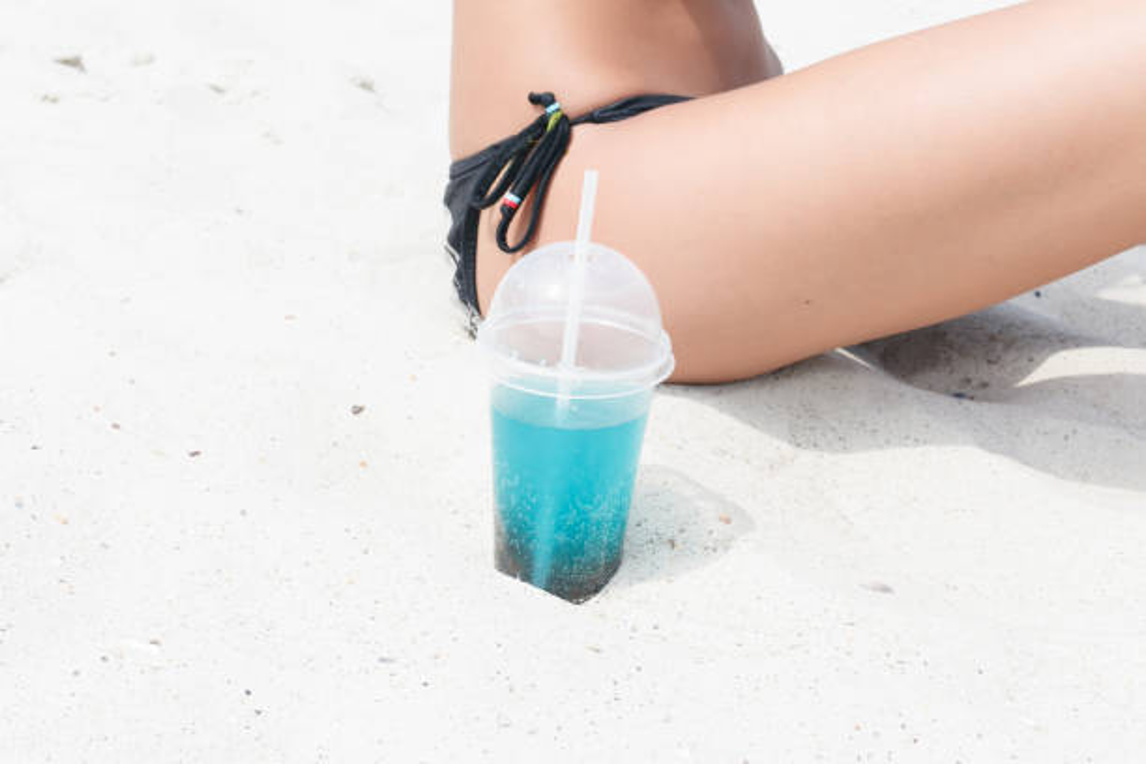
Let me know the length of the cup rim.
96 millimeters
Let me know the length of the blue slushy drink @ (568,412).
189 millimeters
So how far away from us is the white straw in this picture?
839 millimeters
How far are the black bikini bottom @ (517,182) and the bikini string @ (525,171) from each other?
9 millimeters
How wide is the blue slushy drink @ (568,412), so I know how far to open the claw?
85 millimeters
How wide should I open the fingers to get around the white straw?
7 millimeters
